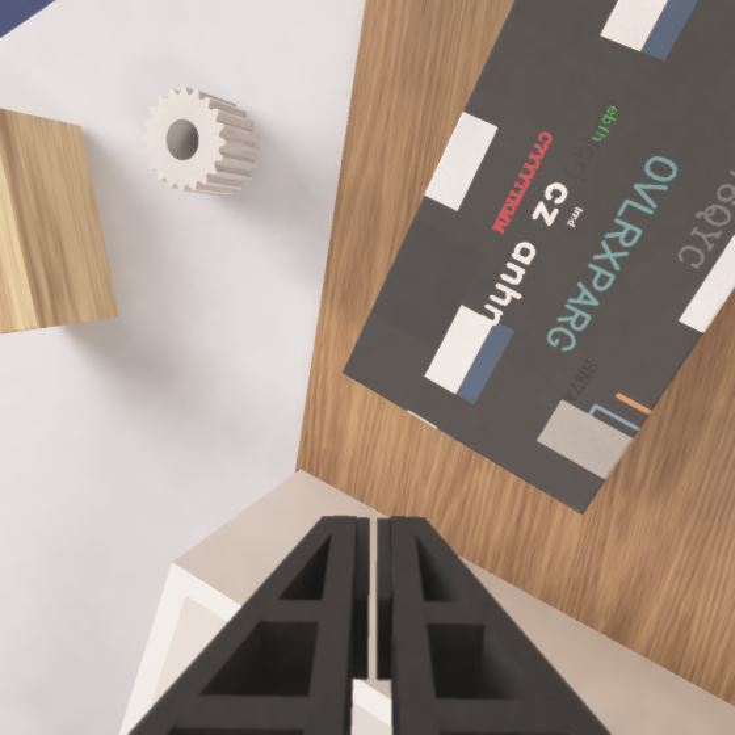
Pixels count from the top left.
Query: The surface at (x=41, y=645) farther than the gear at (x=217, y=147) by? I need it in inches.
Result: 4.5 in.
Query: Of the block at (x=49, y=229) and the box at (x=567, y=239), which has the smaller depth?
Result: The box.
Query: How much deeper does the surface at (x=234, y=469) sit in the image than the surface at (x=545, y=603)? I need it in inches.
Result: 1.6 in.
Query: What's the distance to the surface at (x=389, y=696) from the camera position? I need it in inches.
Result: 6.4 in.
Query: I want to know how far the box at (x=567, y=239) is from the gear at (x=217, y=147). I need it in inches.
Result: 4.8 in.
